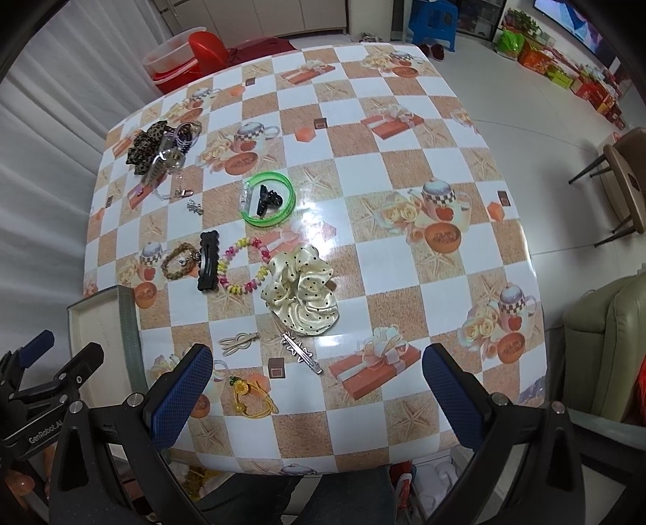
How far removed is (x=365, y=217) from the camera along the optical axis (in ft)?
0.979

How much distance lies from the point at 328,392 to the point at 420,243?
0.688ft

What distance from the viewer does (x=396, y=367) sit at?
0.854 feet

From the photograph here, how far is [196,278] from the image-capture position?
12.16 inches

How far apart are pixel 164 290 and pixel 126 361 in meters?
0.122

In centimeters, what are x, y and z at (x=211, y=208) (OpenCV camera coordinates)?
(-15.0, -9.7, 32.5)

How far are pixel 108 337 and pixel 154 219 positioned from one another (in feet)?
0.729

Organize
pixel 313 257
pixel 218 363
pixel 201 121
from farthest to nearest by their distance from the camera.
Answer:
pixel 201 121, pixel 218 363, pixel 313 257

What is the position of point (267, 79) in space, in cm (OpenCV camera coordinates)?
(-9.6, -38.4, 36.7)

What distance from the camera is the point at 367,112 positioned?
0.329 m

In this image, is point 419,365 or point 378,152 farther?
point 378,152

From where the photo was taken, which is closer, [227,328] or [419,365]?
[419,365]

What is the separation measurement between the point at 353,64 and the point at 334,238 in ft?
1.239

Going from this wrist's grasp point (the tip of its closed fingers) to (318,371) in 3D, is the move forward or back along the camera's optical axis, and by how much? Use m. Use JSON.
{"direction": "forward", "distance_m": 0.138}

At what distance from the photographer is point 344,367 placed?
268mm

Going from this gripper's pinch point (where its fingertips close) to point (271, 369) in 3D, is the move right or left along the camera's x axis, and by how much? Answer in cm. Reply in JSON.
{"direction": "left", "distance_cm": 5.4}

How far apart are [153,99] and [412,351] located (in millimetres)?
1406

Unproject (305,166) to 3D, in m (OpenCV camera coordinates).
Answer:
(-0.015, -0.151, 0.320)

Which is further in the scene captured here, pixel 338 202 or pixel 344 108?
pixel 344 108

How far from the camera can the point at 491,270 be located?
0.874 ft

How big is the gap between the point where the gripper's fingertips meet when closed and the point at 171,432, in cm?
8.6

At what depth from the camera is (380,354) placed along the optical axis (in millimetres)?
266

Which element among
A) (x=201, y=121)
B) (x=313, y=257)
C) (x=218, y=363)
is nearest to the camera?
(x=313, y=257)

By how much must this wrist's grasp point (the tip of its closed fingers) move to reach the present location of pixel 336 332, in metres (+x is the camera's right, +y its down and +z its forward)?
(0.023, 0.028, 0.148)

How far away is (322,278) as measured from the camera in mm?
252

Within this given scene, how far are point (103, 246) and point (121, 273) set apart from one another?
9.2cm

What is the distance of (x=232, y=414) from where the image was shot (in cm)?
26.8
